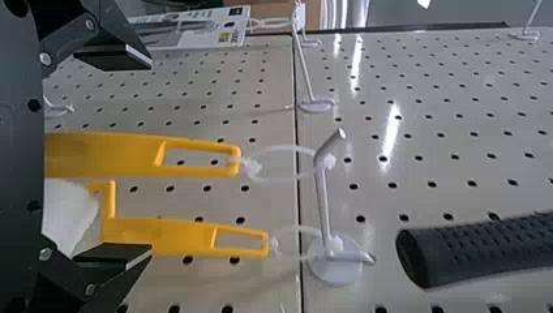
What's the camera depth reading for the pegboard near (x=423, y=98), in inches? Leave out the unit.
11.9
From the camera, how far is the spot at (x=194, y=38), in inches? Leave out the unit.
9.4
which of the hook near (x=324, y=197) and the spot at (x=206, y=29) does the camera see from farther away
spot at (x=206, y=29)
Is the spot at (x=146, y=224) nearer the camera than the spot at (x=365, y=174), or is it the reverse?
spot at (x=146, y=224)
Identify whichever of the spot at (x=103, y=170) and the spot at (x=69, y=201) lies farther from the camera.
spot at (x=69, y=201)
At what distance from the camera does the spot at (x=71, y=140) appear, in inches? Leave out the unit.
4.3
